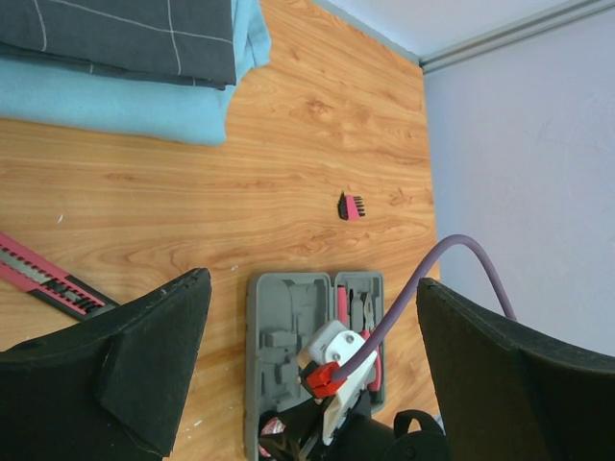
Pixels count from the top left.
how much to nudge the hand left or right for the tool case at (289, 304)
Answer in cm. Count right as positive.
-3.0
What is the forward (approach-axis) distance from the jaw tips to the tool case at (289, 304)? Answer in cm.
13.8
